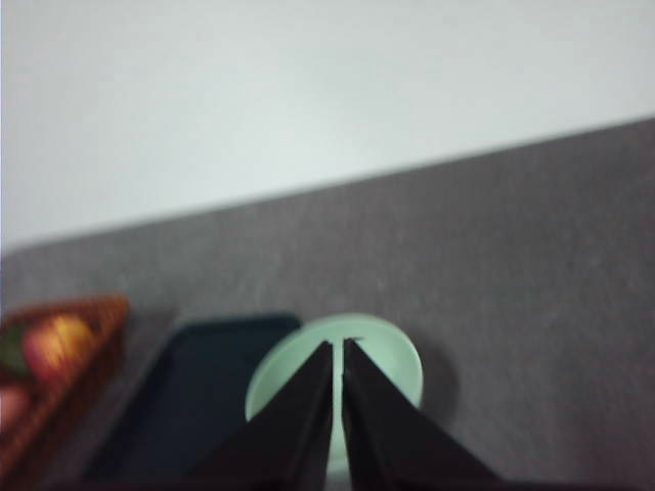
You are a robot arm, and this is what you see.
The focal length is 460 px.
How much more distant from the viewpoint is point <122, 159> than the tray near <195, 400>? 354mm.
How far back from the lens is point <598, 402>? 334mm.
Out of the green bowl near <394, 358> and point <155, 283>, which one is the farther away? Point <155, 283>.
